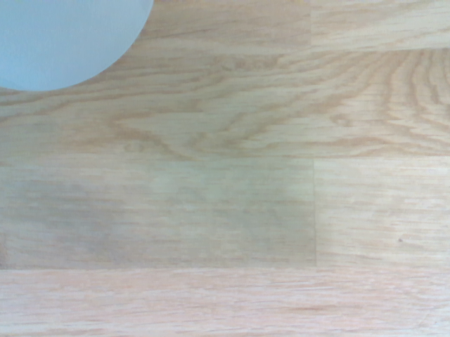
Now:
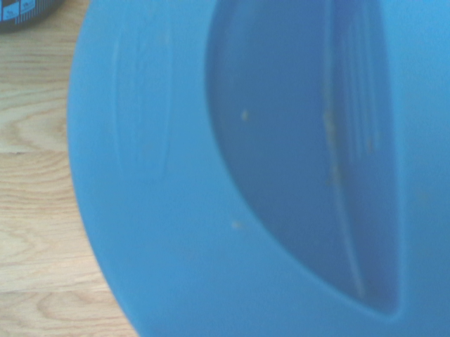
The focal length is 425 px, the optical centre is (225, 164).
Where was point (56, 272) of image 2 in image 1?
out of view
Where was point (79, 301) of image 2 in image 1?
out of view
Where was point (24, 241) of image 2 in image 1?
out of view
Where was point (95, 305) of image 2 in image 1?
out of view
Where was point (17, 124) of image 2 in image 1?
out of view
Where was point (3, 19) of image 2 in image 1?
out of view
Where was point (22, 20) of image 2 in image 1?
out of view
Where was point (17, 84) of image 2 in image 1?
out of view
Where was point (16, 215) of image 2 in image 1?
out of view
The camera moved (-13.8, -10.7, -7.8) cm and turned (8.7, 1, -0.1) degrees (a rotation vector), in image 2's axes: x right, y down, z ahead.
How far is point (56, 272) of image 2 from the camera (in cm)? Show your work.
In image 1: out of view, so can't triangulate
Depth ≈ 29.0 cm
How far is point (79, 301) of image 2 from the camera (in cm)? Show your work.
In image 1: out of view, so can't triangulate
Depth ≈ 28.5 cm
